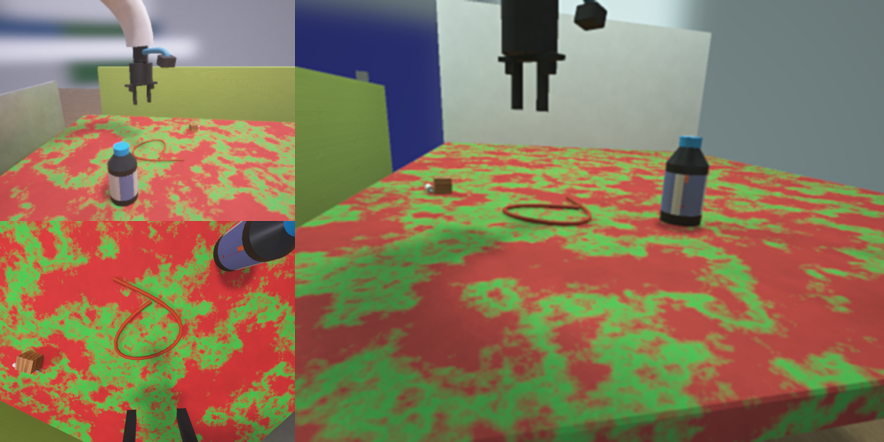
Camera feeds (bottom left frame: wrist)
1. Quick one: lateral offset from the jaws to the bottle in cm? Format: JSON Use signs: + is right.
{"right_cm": 10.4}
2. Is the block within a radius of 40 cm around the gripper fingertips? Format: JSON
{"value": true}
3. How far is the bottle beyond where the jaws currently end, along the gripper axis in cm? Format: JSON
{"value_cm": 5.5}
